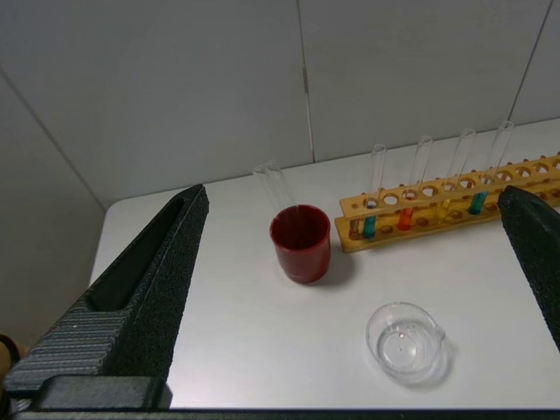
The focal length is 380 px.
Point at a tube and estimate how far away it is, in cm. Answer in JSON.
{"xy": [411, 191], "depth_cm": 52.4}
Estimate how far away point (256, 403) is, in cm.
44.0
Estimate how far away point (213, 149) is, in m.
0.658
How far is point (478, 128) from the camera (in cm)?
74.5
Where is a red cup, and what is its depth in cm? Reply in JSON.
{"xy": [300, 225], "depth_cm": 54.3}
